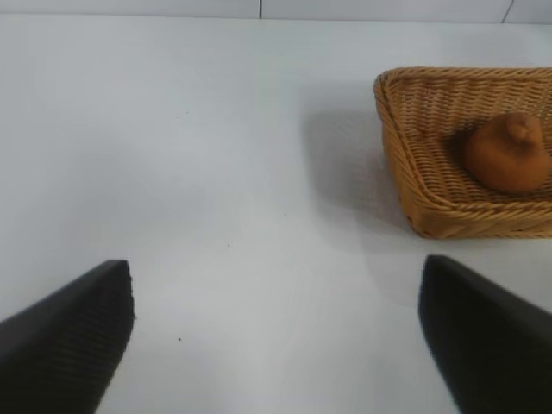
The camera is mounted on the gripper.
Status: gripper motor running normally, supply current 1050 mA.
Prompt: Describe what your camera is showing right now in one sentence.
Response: A mostly bare, pale surface with a brown wicker basket at the right holding a rounded brown item that looks like a bread roll, and two dark, blurry gripper fingers at the bottom corners.

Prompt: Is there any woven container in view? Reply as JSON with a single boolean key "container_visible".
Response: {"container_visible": true}

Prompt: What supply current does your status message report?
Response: The reported supply current is 1050 mA.

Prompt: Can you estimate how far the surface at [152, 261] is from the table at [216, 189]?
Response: 10.2cm

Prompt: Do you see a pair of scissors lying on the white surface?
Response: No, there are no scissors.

